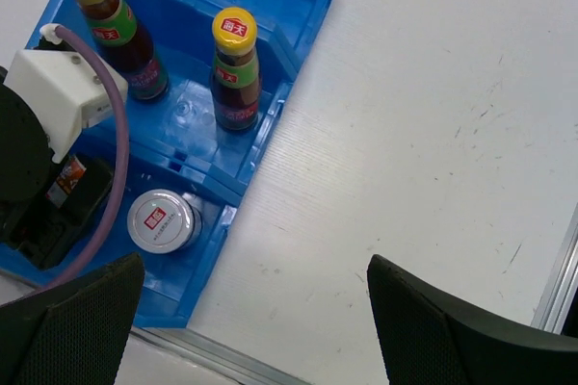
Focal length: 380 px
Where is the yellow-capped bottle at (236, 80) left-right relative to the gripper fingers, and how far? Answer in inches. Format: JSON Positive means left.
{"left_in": 0.9}
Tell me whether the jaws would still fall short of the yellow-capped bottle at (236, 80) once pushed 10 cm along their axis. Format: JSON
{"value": true}
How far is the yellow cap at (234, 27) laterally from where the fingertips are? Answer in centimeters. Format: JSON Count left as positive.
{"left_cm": 2.1}
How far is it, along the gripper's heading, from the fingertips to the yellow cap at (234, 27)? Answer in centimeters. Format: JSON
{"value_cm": 20.3}
